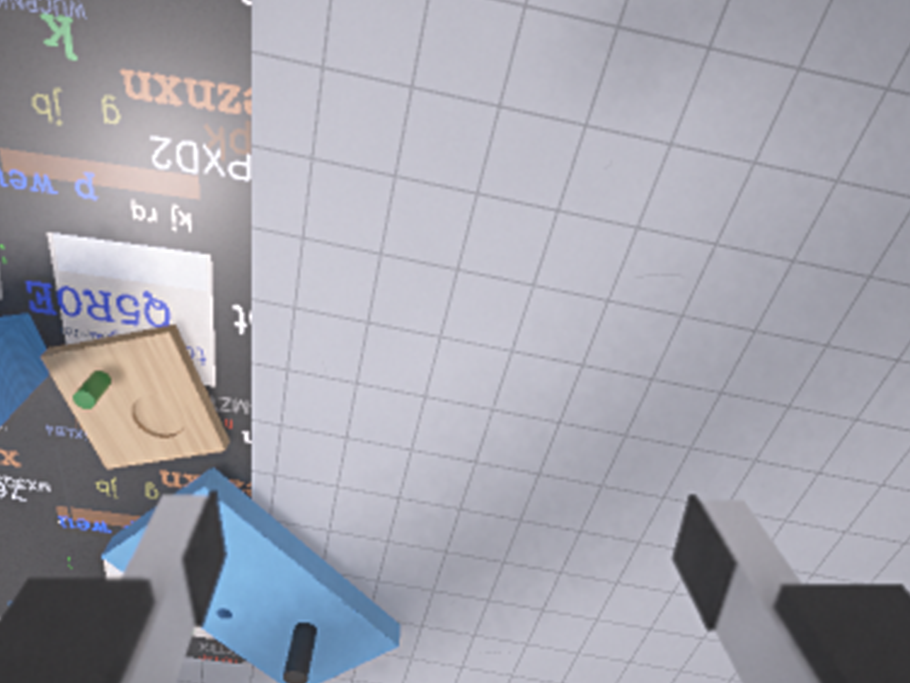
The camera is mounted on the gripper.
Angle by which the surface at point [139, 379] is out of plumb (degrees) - 90°
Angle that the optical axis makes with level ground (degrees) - 61°
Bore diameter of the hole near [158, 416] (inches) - 1 inch
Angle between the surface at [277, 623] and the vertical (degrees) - 89°
